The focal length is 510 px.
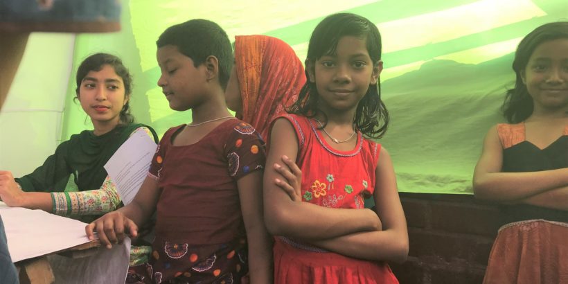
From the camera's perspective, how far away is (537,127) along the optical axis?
108 cm

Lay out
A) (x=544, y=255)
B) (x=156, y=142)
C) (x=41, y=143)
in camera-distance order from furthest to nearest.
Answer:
1. (x=41, y=143)
2. (x=156, y=142)
3. (x=544, y=255)

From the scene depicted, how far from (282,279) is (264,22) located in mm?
806

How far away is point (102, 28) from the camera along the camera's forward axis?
35 centimetres

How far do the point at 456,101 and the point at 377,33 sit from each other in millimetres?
258

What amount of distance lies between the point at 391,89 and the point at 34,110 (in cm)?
148

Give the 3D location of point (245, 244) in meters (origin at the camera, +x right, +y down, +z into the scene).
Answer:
(-0.09, 0.23, 1.14)

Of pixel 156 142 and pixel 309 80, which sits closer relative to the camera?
pixel 309 80

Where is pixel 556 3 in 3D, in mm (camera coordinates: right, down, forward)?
(581, -294, 1081)

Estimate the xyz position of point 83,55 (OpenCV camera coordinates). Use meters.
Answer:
(-0.81, -0.35, 2.04)

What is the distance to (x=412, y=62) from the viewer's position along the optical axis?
127 centimetres

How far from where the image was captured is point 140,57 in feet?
6.10

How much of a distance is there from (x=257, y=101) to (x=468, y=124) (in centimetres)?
53

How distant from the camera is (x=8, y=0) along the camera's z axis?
34 cm

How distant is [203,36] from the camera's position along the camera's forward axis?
1.22 metres

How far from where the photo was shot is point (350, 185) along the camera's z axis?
1.06 metres

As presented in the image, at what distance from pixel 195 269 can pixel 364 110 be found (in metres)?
0.53

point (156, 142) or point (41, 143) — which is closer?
point (156, 142)

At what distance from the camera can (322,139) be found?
3.59ft

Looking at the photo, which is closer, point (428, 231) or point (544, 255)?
point (544, 255)

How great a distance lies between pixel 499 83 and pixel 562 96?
0.14 metres

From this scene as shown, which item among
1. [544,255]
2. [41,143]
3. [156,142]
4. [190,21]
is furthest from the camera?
[41,143]

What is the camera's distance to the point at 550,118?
1066 mm
